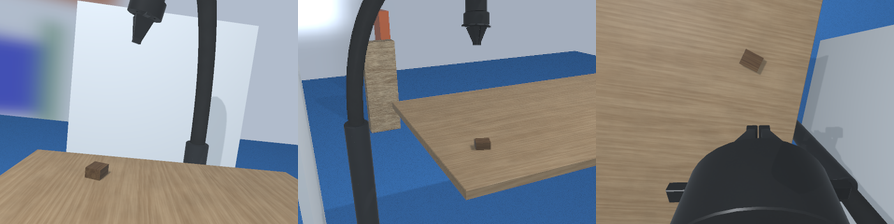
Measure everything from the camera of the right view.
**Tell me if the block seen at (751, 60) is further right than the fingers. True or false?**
False.

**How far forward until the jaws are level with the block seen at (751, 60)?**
29.7 centimetres ahead.

